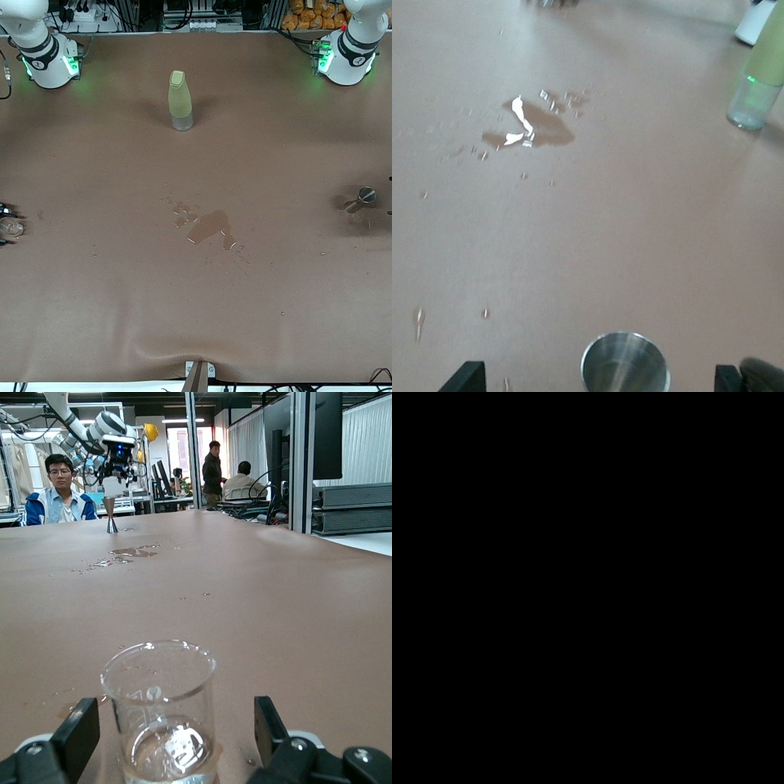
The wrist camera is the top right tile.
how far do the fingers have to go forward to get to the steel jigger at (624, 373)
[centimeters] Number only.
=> 6
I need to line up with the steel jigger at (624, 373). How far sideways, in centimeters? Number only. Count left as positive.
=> -1
